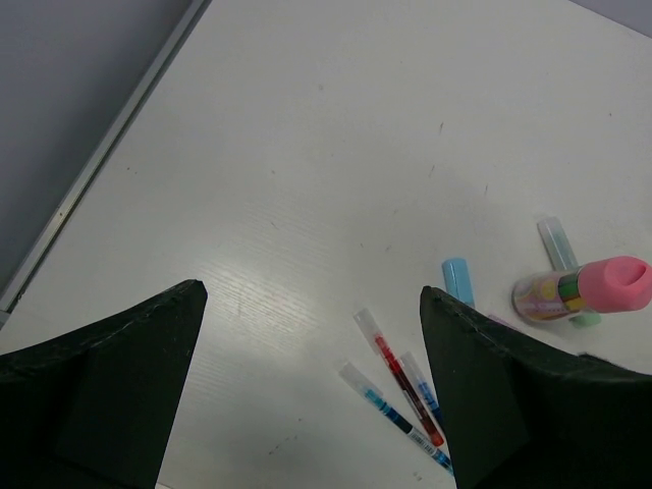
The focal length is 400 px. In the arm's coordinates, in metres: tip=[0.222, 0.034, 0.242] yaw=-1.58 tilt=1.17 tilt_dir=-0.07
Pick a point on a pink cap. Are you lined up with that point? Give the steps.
Pink cap: at (614, 284)
Going straight down, the gripper lands at: (282, 334)
Offset right in the picture ~ 0.236 m
Offset up in the picture ~ 0.031 m
Picture right, in the arm's axes = (cos(yaw), sin(yaw)) = (cos(-1.58), sin(-1.58)) = (-0.009, -1.000)
Picture up, in the arm's axes = (-sin(yaw), cos(yaw)) = (1.000, -0.009)
Move = offset right * picture right + offset up * picture up = 0.236 * (-0.009, -1.000) + 0.031 * (1.000, -0.009) = (0.029, -0.236) m
Goal = tip + move = (0.222, 0.034) + (0.029, -0.236) = (0.251, -0.202) m
Distance to move = sqrt(0.029**2 + (-0.236)**2) = 0.238 m
Lined up (within 0.02 m)? 0.238 >= 0.02, so no
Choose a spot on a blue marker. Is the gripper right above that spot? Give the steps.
Blue marker: at (415, 376)
Going straight down, the gripper lands at: (282, 334)
Offset right in the picture ~ 0.125 m
Offset up in the picture ~ -0.037 m
Picture right, in the arm's axes = (cos(yaw), sin(yaw)) = (cos(-1.58), sin(-1.58)) = (-0.009, -1.000)
Picture up, in the arm's axes = (-sin(yaw), cos(yaw)) = (1.000, -0.009)
Move = offset right * picture right + offset up * picture up = 0.125 * (-0.009, -1.000) + (-0.037) * (1.000, -0.009) = (-0.038, -0.125) m
Goal = tip + move = (0.222, 0.034) + (-0.038, -0.125) = (0.184, -0.091) m
Distance to move = sqrt((-0.038)**2 + (-0.125)**2) = 0.131 m
Lined up (within 0.02 m)? 0.131 >= 0.02, so no
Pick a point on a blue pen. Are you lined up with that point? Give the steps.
Blue pen: at (351, 376)
Going straight down, the gripper lands at: (282, 334)
Offset right in the picture ~ 0.065 m
Offset up in the picture ~ -0.037 m
Picture right, in the arm's axes = (cos(yaw), sin(yaw)) = (cos(-1.58), sin(-1.58)) = (-0.009, -1.000)
Picture up, in the arm's axes = (-sin(yaw), cos(yaw)) = (1.000, -0.009)
Move = offset right * picture right + offset up * picture up = 0.065 * (-0.009, -1.000) + (-0.037) * (1.000, -0.009) = (-0.038, -0.065) m
Goal = tip + move = (0.222, 0.034) + (-0.038, -0.065) = (0.184, -0.031) m
Distance to move = sqrt((-0.038)**2 + (-0.065)**2) = 0.075 m
Lined up (within 0.02 m)? 0.075 >= 0.02, so no
